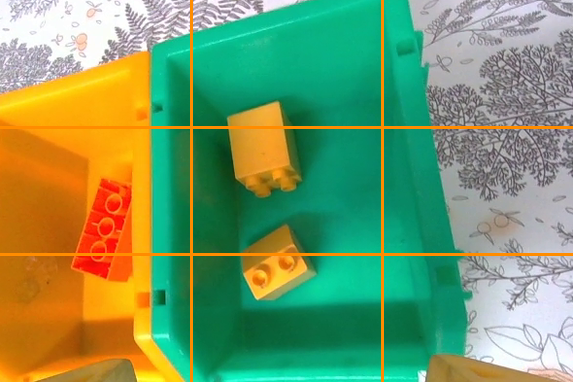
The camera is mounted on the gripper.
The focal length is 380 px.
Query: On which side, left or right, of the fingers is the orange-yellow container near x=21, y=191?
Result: left
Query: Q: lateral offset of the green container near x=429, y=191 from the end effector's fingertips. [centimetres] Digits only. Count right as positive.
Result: +5.4
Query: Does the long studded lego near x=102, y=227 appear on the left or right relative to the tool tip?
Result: left
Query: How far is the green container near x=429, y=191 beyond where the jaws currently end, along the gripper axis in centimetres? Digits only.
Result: 5.8
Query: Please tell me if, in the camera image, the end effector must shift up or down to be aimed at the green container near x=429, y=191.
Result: up
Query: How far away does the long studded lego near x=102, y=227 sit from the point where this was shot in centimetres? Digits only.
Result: 24.6
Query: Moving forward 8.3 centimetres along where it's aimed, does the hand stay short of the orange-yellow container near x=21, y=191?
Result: Yes
